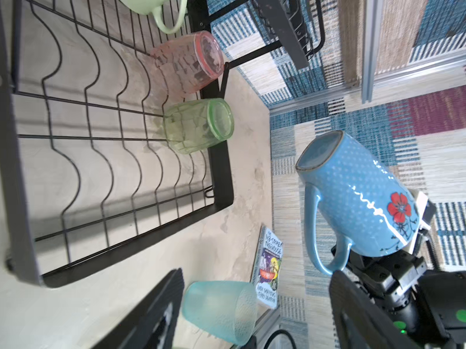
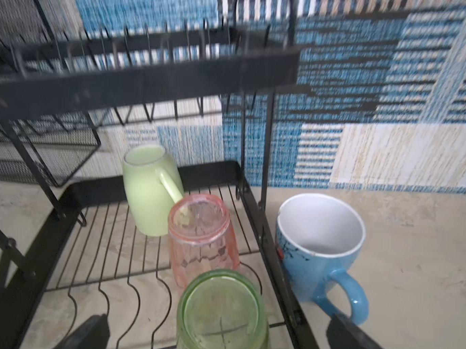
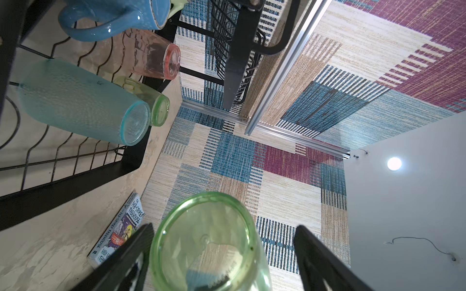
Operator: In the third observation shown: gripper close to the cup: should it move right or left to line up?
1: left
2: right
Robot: 1
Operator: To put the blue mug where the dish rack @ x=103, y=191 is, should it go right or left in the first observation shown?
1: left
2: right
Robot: 1
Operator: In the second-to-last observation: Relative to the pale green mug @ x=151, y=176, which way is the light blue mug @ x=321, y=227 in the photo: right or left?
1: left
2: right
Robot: 2
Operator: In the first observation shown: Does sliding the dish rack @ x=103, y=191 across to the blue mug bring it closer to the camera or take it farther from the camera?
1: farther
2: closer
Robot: 2
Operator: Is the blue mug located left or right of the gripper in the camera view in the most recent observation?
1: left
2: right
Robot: 1
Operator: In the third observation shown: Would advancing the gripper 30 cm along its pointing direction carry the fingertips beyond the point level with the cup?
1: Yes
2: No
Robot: 1
